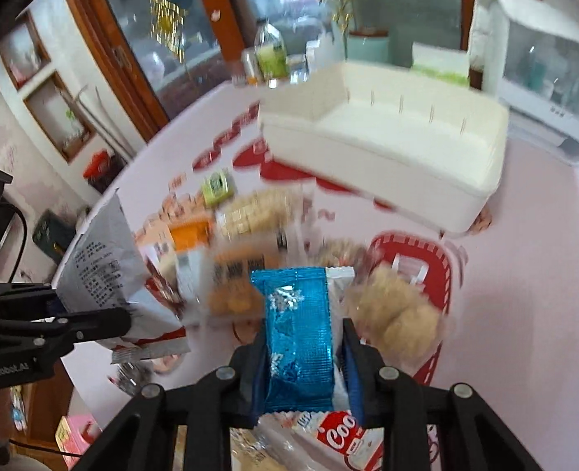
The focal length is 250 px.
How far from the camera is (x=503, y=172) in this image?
26.8 centimetres

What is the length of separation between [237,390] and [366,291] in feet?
0.500

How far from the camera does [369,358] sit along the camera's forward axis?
79mm

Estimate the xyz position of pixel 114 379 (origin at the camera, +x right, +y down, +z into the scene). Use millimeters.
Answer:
(-238, 181, 232)

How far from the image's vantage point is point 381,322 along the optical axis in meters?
0.182

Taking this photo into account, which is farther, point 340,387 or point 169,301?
point 169,301

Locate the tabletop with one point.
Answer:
(531,265)

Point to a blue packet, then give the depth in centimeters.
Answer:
(299, 339), 8.8 centimeters

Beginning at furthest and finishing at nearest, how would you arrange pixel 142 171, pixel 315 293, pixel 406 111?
pixel 142 171
pixel 406 111
pixel 315 293

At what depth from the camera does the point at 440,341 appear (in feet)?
0.549

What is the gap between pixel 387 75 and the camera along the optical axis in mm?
351

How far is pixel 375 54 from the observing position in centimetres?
40.5

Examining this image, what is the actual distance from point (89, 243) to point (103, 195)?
1.493 metres

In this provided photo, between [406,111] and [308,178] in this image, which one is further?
[406,111]

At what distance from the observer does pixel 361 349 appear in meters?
0.084

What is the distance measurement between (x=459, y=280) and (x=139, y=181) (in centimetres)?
59.1

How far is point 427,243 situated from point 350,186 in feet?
0.383

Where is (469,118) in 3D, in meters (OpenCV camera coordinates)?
(0.283, -0.200, 0.297)

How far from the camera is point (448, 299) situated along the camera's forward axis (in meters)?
0.201
